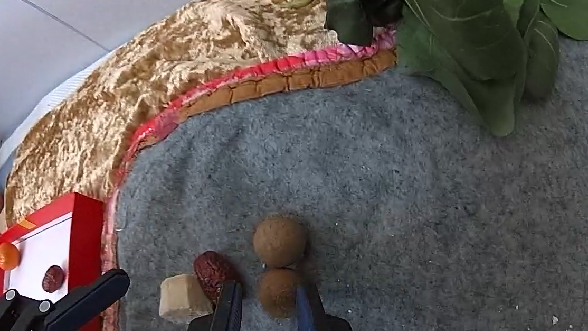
Cutting the photo along a vertical line between the small orange at pixel (7, 257) and the tan round fruit at pixel (280, 238), which half, right or left, would the tan round fruit at pixel (280, 238) end up in? right
An instruction says 'move ___ from the tan round fruit at pixel (280, 238) to reach the small orange at pixel (7, 257)' in the camera's view. Which word would make it wrong, right or left? right
Suppose the tan round fruit at pixel (280, 238) and the small orange at pixel (7, 257) were shifted, keeping their distances from the camera, so it looked straight through both. Which would be at the back, the small orange at pixel (7, 257) or the tan round fruit at pixel (280, 238)? the small orange
